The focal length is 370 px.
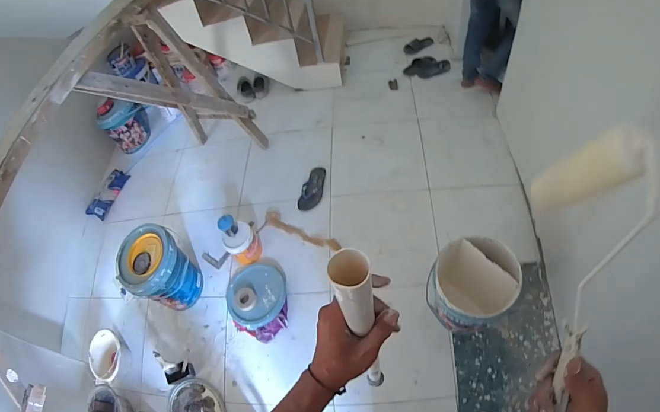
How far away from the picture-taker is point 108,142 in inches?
93.53

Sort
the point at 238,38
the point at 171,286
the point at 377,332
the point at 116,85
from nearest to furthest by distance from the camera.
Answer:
the point at 377,332 < the point at 116,85 < the point at 171,286 < the point at 238,38

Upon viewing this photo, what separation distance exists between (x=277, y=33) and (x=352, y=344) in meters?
2.05

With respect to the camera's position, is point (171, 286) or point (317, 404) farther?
point (171, 286)

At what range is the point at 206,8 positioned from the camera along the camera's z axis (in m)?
1.96

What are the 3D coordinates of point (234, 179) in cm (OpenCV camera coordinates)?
(-56.0, -16.0, 207.5)

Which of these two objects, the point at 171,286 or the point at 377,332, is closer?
the point at 377,332

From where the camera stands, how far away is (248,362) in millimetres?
1513

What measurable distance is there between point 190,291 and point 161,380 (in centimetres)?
46.8

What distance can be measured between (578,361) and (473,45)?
2184mm

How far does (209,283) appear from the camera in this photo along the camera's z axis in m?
1.77

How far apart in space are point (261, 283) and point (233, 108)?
85.4 cm

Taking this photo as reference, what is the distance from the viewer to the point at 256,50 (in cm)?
220.0

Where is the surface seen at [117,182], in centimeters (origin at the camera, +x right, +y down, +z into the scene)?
(-153.4, -19.5, 229.4)

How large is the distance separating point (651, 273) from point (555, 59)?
911 millimetres

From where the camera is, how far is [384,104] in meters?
2.21

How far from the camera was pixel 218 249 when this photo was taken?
1838 millimetres

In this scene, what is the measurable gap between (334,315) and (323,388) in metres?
0.10

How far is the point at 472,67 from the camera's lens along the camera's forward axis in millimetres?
2096

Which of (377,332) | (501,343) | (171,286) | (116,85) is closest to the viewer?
(377,332)

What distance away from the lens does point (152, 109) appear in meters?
2.68

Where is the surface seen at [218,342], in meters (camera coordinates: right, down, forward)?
(-0.547, 0.621, 1.588)
